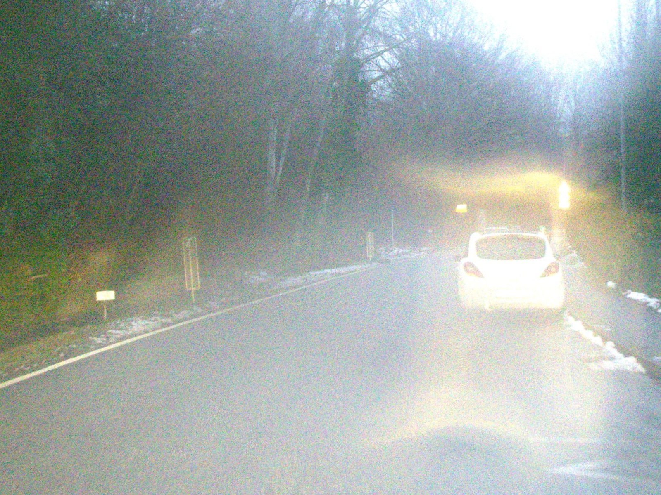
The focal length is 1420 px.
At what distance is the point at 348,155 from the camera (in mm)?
59907

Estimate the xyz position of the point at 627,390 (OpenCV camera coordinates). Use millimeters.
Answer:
(2800, 1345, 13379)

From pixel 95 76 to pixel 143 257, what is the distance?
15086 millimetres

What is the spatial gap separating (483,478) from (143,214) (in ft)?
79.9

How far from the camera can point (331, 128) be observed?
5573 centimetres

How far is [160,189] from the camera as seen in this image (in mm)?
38662

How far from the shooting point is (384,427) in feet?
35.5

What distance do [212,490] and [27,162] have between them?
44.7ft

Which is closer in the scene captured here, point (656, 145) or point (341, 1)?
point (656, 145)

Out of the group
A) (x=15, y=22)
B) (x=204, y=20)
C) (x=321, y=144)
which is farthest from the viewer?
(x=321, y=144)

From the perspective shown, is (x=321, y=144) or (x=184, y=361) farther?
(x=321, y=144)

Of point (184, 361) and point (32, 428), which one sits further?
point (184, 361)

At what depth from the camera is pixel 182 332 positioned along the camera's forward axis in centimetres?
1998

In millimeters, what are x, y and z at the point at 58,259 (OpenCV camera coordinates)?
(-4988, 225, 25914)

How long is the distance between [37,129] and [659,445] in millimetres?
13062

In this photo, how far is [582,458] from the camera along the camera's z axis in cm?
940

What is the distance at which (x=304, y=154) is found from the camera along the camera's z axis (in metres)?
54.6

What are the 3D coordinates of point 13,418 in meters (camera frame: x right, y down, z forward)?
(-2.50, 1.35, 11.16)

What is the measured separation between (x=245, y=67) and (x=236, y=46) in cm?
499

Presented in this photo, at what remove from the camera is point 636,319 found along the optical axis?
20.9 metres

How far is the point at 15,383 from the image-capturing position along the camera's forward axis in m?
13.8

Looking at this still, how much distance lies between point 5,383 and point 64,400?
1827 mm

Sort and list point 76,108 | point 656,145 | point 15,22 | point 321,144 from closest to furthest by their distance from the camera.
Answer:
point 15,22 < point 76,108 < point 656,145 < point 321,144
